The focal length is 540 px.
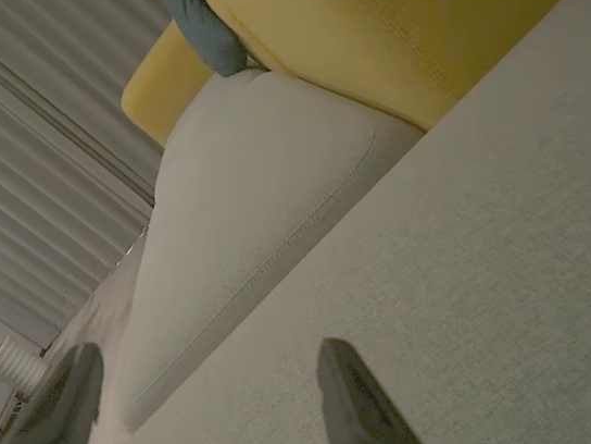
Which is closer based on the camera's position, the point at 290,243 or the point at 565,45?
the point at 565,45

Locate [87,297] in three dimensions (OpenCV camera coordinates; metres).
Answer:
(-1.637, 0.578, 4.015)

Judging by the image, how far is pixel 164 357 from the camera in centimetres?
69.3

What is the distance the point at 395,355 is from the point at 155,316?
569mm

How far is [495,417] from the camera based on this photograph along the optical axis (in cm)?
21.8

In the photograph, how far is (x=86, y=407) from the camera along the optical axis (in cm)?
8.5

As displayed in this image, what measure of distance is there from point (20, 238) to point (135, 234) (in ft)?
2.881

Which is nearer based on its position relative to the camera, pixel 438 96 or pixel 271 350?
pixel 271 350

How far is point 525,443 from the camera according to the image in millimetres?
202

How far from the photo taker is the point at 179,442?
15.69 inches

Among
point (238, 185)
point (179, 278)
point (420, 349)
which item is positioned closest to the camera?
point (420, 349)

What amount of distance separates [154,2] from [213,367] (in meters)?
3.565

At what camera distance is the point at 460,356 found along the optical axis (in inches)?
9.93

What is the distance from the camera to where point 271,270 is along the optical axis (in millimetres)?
657

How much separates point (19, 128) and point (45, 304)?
134.3 centimetres

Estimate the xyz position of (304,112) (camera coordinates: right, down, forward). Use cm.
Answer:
(1.1, -17.4, 92.7)

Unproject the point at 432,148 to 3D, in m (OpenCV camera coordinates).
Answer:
(0.098, -0.051, 0.428)

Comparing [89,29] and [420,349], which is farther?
[89,29]

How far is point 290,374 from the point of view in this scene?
1.122ft

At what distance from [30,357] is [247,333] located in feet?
11.497

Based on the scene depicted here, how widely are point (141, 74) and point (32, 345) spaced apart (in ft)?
8.167

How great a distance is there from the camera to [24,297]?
12.874 feet

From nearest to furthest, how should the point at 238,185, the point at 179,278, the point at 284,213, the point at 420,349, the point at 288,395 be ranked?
the point at 420,349 → the point at 288,395 → the point at 284,213 → the point at 179,278 → the point at 238,185
